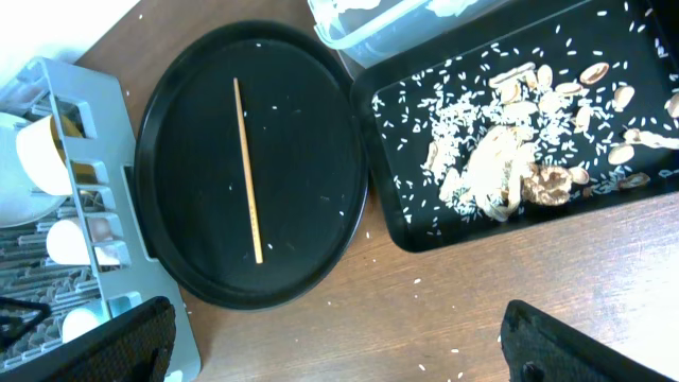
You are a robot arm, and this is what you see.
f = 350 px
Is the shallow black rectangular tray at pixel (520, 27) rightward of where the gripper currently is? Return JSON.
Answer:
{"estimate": true}
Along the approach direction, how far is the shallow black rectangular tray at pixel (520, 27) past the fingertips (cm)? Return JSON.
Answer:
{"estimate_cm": 28.4}
